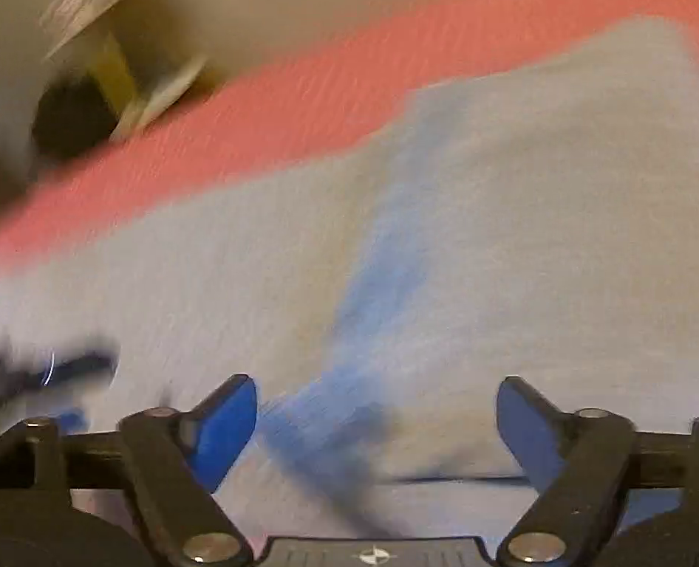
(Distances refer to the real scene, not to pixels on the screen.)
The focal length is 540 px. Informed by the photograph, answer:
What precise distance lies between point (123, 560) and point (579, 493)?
0.059 m

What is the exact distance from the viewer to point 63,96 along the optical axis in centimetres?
188.4

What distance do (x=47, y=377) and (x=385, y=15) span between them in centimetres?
185.4

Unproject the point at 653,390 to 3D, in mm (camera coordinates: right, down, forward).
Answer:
(87, 32, 140)

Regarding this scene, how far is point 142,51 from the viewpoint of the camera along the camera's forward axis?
78.02 inches

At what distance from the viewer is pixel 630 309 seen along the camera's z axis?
163mm

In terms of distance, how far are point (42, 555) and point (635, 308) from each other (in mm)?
170

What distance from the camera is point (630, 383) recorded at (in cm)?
14.6

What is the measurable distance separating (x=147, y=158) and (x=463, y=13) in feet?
1.165

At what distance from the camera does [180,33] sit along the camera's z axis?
1.945m

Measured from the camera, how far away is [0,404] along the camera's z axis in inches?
7.69

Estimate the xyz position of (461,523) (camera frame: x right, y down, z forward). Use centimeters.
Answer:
(3.2, 7.0, 14.8)

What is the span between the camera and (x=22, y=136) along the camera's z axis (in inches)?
95.10

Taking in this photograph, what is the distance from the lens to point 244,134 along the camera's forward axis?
462 millimetres

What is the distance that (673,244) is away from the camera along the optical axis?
16.9cm

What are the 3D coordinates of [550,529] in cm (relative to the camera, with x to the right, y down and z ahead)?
(2.4, 3.1, 6.1)

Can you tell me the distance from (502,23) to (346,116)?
0.480 feet
